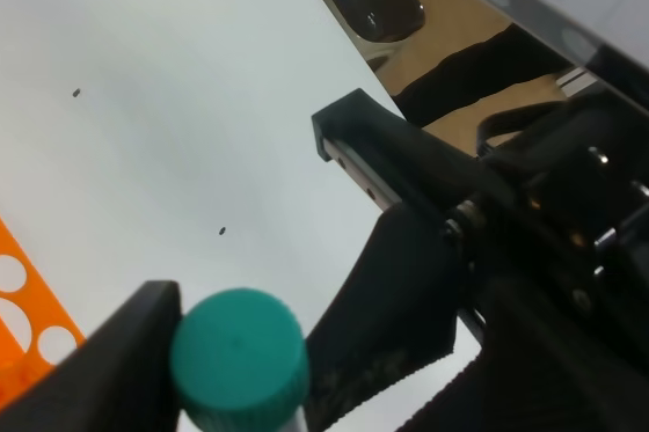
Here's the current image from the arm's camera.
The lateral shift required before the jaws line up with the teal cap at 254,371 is 0.012 meters to the left.
